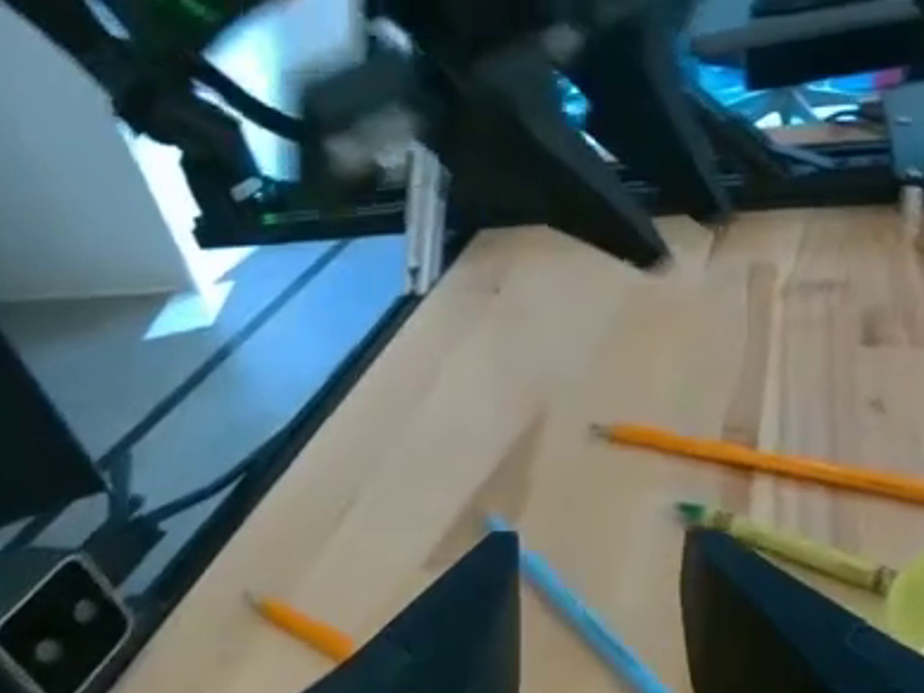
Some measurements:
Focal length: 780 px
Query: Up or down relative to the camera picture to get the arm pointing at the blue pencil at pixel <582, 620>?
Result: down
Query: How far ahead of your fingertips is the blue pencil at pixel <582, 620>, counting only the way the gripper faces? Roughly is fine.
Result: about 14 centimetres
